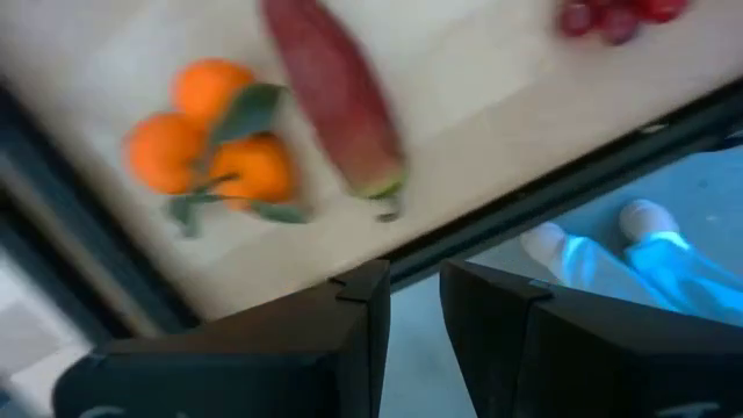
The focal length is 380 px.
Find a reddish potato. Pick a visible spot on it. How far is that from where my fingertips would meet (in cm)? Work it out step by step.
Where the fingertips would meet: pixel (409, 278), depth ≈ 11.0 cm
Reddish potato: pixel (334, 103), depth ≈ 18.1 cm
Forward = object depth − fingertip depth = 18.1 − 11.0 = 7.1 cm
Right of the fingertips ≈ -2.9 cm
Down from the fingertips ≈ -7.1 cm
Distance = √(forward² + right² + down²) = √(7.1² + (-2.9)² + (-7.1)²) = 10.5 cm
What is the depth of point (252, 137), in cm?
19.5
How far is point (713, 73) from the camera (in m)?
0.188
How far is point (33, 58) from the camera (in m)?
0.215
